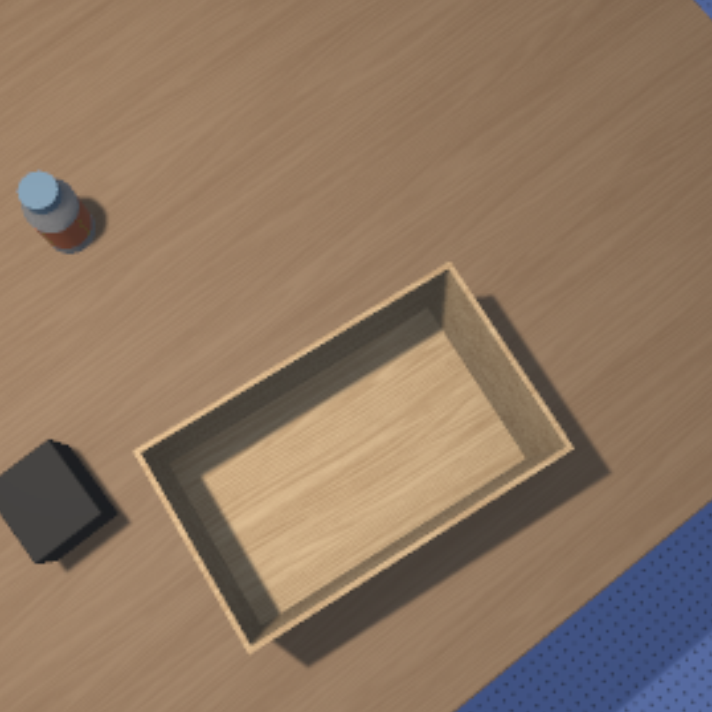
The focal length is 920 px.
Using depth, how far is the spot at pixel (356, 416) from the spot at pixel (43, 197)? About 298 mm
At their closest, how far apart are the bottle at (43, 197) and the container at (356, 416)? About 191 mm
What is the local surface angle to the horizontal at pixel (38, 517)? About 0 deg
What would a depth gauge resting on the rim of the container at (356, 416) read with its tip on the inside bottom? About 122 mm
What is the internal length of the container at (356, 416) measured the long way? About 249 mm
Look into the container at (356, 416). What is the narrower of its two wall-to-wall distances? About 147 mm
